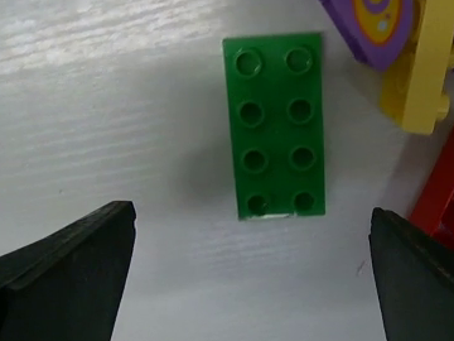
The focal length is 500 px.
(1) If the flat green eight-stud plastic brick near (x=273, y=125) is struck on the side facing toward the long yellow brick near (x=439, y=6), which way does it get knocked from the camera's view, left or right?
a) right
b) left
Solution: b) left
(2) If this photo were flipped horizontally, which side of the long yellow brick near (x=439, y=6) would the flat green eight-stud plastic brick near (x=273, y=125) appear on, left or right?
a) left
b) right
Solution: b) right
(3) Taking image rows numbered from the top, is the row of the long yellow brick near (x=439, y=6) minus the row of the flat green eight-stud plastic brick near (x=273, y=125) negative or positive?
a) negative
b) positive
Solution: a) negative
